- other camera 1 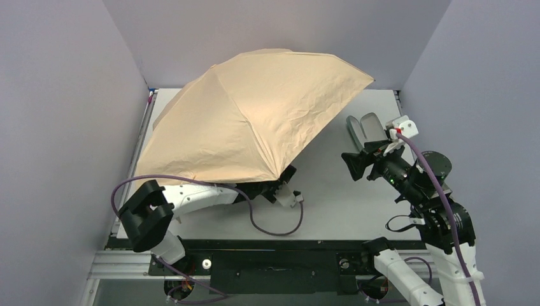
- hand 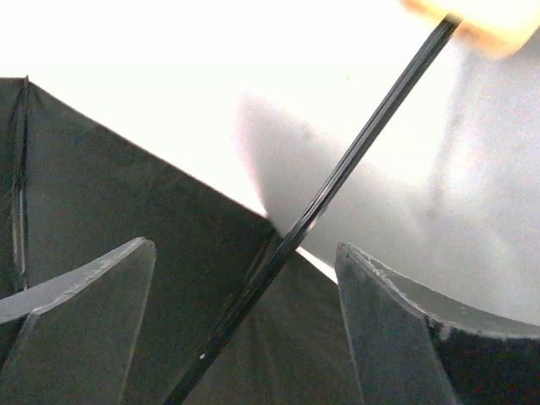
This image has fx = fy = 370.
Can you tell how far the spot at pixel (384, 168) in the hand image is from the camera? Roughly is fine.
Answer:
290 millimeters
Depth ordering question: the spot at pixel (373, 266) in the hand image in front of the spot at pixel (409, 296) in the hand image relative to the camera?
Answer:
nope
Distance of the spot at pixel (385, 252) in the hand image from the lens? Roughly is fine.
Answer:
395 millimeters
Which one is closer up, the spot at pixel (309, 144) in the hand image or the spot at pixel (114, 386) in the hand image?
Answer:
the spot at pixel (114, 386) in the hand image
